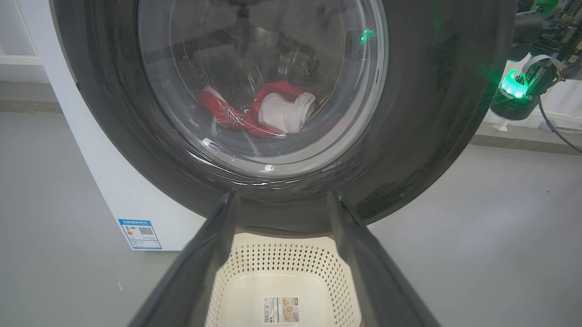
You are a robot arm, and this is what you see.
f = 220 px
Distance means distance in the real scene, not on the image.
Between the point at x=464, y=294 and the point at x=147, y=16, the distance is 89.7 cm.
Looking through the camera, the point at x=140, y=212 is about 46.1 cm away.
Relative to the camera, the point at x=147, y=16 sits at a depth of 28.0 cm.
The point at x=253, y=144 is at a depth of 41.8 cm.
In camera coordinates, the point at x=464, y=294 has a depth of 57.6 cm.
